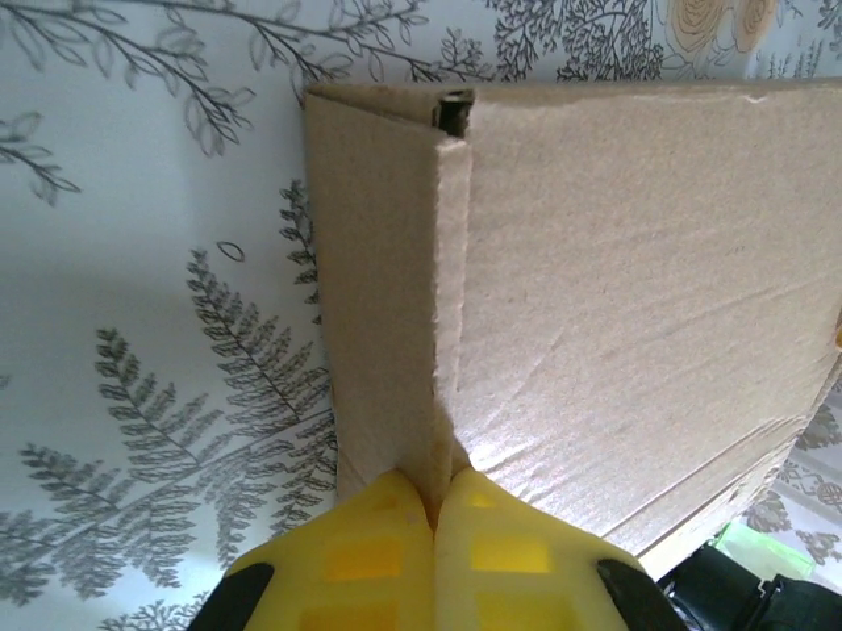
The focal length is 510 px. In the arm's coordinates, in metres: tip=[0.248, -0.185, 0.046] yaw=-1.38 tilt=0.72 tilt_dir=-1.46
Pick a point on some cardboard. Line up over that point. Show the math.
Cardboard: at (580, 281)
Where the gripper would land: (374, 449)
Offset right in the picture ≈ 0.035 m
Offset up in the picture ≈ 0.035 m
Picture right, in the arm's axes = (cos(yaw), sin(yaw)) = (cos(-1.38), sin(-1.38)) = (0.190, -0.982)
Picture up, in the arm's axes = (-sin(yaw), cos(yaw)) = (0.982, 0.190)
Move = offset right * picture right + offset up * picture up = 0.035 * (0.190, -0.982) + 0.035 * (0.982, 0.190) = (0.041, -0.028) m
Target = tip + move = (0.248, -0.185) + (0.041, -0.028) = (0.289, -0.213) m
Distance to move = sqrt(0.041^2 + (-0.028)^2) = 0.050 m
Lined up to begin with (within 0.02 m)? 0.050 >= 0.02, so no
